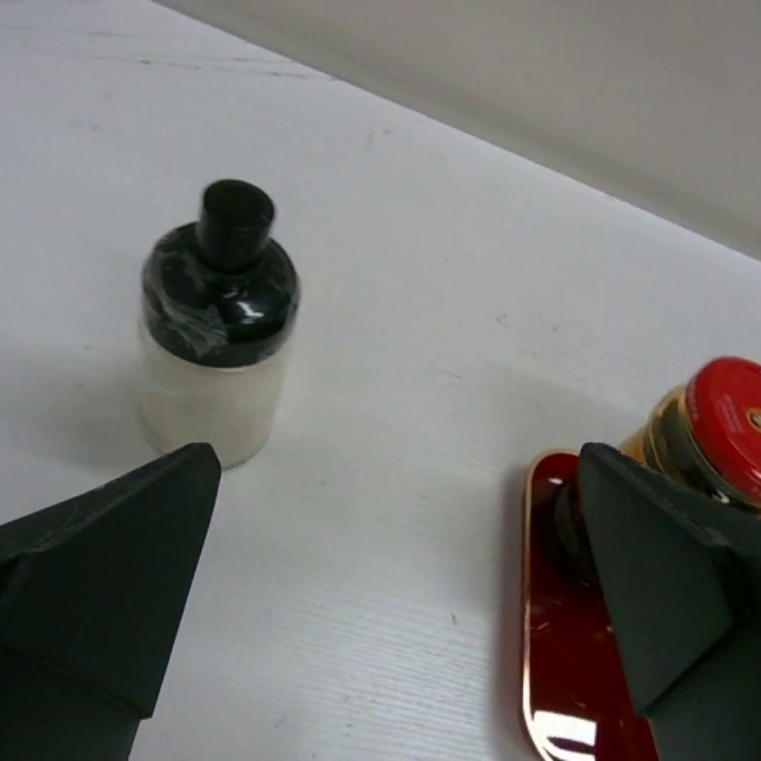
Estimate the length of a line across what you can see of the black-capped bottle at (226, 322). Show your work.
True size ≈ 5.4 cm
Edge pixels: (144, 306), (290, 335)
Size in the image = √((290 - 144)² + (335 - 306)²) = 149 px
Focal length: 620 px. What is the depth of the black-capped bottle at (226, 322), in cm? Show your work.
Distance from the camera = focal length · true size / size in the image = 620 · 5.4 / 149 = 22.5 cm
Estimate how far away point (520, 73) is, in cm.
53.4
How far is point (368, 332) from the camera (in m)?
0.384
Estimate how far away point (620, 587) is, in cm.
12.1
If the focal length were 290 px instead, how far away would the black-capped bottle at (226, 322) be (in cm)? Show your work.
Distance from the camera = focal length · true size / size in the image = 290 · 5.4 / 149 = 10.5 cm
